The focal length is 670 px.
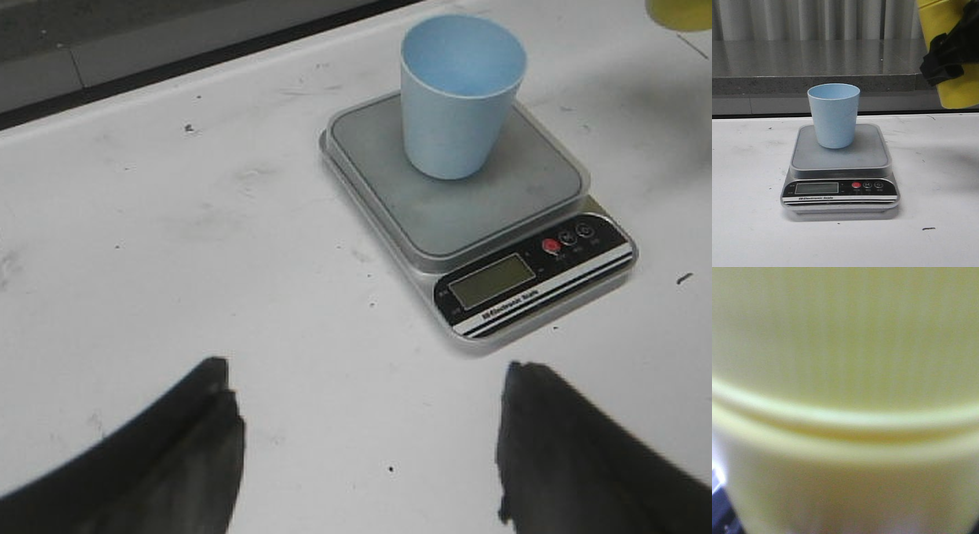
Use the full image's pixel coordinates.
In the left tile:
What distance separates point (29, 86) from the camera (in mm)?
507

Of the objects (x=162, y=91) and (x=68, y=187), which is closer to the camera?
(x=68, y=187)

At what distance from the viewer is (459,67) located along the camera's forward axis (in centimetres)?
43.1

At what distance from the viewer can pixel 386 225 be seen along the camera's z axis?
43.8 centimetres

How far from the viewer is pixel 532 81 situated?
56.4 centimetres

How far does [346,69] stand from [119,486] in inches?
20.63

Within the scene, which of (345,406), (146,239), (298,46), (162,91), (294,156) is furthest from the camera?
(298,46)

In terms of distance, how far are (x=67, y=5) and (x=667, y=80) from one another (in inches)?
18.58

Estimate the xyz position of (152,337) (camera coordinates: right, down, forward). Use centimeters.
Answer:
(-12.3, 4.2, 41.7)

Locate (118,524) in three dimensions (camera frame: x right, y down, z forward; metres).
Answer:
(-0.026, 0.028, 0.075)

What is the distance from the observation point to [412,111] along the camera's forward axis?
1.332ft

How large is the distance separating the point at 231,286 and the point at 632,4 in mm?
470

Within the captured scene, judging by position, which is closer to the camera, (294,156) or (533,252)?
(533,252)

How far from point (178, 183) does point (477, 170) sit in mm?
213

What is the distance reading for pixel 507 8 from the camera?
2.045 feet

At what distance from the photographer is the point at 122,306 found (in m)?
0.429

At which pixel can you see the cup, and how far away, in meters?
(461, 97), 0.370 meters

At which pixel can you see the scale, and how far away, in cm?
(476, 200), 43.7 cm

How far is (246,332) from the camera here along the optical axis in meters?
0.421
